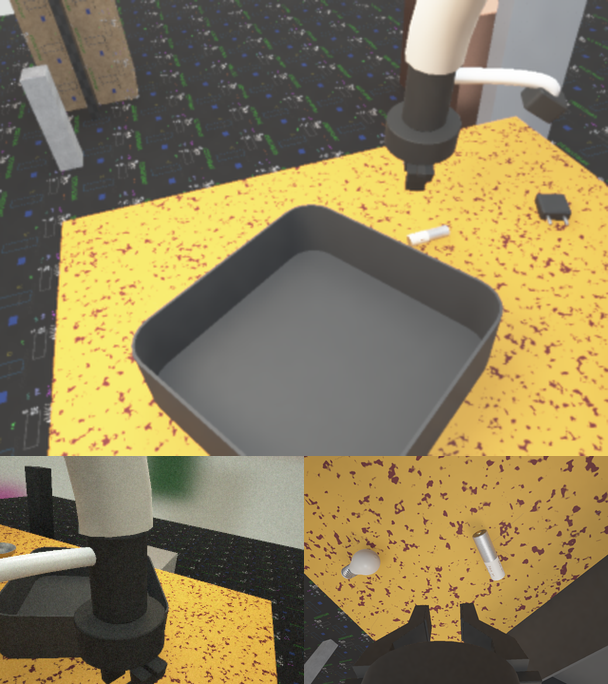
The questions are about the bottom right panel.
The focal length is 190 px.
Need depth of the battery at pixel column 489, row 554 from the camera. Around 6.7 inches.
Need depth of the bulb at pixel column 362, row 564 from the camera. Around 7.0 inches.
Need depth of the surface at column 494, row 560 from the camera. Around 6.9 inches.
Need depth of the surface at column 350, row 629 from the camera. Around 66.4 inches.
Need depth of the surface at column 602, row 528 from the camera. Around 6.4 inches.
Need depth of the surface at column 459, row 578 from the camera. Around 8.1 inches.
